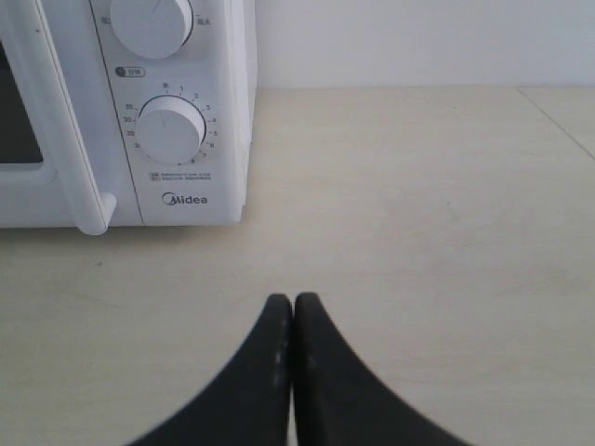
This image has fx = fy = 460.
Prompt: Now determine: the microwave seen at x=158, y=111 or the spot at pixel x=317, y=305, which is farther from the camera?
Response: The microwave seen at x=158, y=111

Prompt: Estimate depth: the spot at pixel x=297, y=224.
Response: 41.8 centimetres

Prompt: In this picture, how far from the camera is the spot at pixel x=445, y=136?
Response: 55.7 centimetres

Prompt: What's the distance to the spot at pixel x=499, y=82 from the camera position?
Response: 67.2 centimetres

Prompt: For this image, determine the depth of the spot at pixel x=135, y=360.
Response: 30.2 centimetres

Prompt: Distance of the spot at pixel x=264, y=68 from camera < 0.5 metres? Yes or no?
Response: No

